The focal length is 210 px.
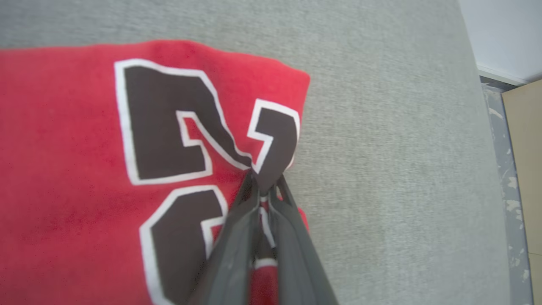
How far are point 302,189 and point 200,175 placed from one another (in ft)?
0.18

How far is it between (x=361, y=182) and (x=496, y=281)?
0.17m

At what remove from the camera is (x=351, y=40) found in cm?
14.6

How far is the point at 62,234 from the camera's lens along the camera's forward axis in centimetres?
8.1

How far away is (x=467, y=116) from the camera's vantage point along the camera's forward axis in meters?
0.18

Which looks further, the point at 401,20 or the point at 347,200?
the point at 401,20

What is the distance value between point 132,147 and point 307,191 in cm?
9.0

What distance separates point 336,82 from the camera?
0.447 ft

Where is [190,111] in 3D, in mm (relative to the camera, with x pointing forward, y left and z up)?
(103, 40, 28)

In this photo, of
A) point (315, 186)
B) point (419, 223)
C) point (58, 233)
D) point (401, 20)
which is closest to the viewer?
point (58, 233)

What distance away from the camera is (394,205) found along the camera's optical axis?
138 millimetres

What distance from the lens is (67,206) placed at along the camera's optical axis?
8.2 cm

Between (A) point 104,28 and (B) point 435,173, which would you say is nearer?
(A) point 104,28

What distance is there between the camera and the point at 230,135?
3.98 inches

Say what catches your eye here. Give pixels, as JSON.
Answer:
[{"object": "speckled floor", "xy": [504, 148]}, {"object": "cloth", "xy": [271, 144]}]

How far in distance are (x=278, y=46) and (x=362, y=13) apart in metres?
0.09

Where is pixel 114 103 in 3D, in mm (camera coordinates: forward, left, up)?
(87, 68, 28)

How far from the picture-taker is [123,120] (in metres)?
0.09
